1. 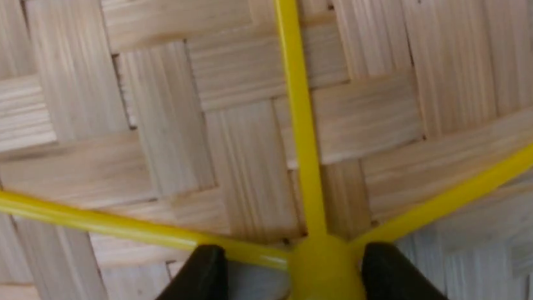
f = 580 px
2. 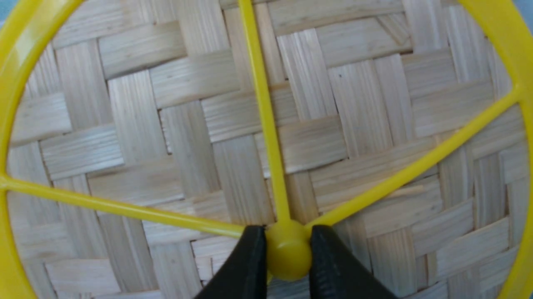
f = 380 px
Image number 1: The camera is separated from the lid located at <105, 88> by 11.2cm.
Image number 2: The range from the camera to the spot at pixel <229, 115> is 12.4cm.
